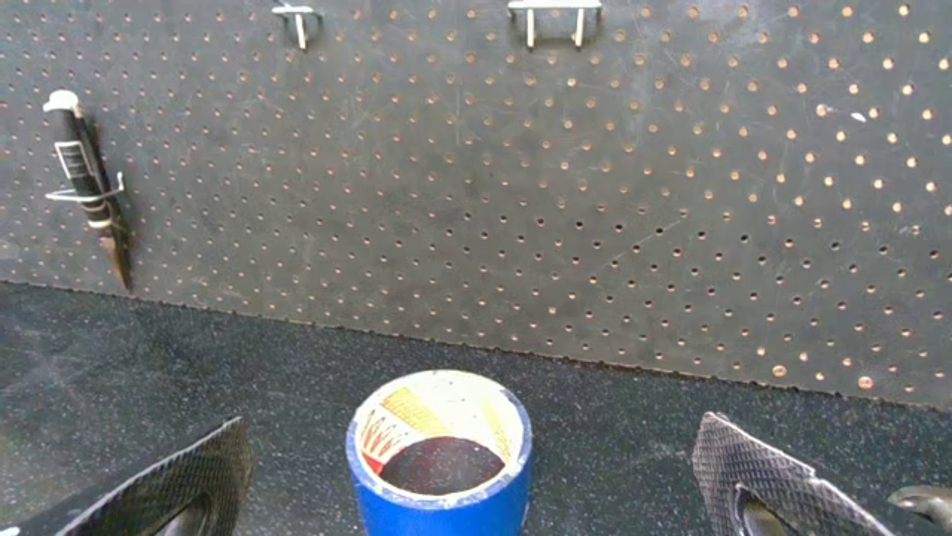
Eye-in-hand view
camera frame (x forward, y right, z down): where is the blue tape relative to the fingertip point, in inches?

(4.3, 0.2, 2.9)

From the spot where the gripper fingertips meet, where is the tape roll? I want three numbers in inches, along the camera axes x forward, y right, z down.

(7.0, -0.8, 1.7)

